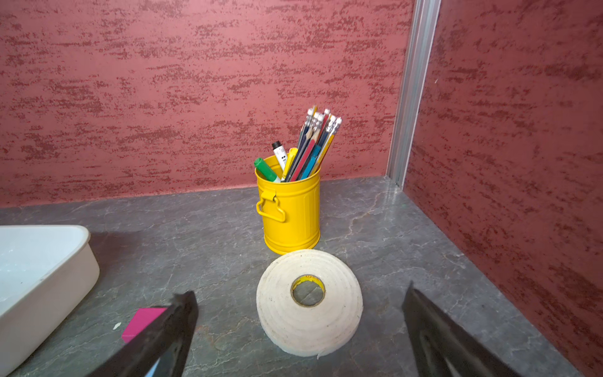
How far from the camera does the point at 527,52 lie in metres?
0.248

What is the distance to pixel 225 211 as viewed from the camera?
0.412m

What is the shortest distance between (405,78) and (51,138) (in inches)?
28.47

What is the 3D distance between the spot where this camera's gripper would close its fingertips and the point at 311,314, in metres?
0.156

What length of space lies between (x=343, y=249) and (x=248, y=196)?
23.3cm

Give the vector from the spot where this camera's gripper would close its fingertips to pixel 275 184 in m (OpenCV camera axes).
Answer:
(-0.027, -0.051, 0.163)

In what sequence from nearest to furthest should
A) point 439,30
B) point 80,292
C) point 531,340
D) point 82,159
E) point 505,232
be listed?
point 531,340
point 80,292
point 505,232
point 439,30
point 82,159

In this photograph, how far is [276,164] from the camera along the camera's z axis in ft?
1.109

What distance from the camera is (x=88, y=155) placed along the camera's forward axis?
445mm

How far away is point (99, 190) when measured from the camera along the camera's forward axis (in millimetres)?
484

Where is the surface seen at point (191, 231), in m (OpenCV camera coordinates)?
(-0.183, 0.075, 0.366)

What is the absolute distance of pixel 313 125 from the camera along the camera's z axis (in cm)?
25.4

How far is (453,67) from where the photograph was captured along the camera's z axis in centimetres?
35.3

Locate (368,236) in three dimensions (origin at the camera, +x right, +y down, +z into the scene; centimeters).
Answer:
(11.4, 7.7, 33.8)

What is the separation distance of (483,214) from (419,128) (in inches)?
7.95

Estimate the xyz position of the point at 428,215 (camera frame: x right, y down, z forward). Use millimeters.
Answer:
(275, 60, 444)

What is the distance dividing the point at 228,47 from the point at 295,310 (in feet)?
1.346

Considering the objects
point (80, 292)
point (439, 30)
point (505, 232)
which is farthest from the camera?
point (439, 30)

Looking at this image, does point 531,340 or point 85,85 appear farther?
point 85,85

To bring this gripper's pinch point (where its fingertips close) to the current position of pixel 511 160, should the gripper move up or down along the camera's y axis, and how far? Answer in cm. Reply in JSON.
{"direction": "up", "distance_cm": 8.0}

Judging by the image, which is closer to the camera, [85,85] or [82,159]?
[85,85]

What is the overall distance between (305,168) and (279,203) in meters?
0.053

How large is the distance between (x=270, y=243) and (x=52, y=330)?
0.244 metres

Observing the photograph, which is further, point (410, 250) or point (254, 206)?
point (254, 206)

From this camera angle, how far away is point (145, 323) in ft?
0.727

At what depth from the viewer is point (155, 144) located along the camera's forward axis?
446 mm

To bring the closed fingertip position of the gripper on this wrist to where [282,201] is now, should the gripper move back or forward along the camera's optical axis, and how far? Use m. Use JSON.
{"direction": "forward", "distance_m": 0.173}
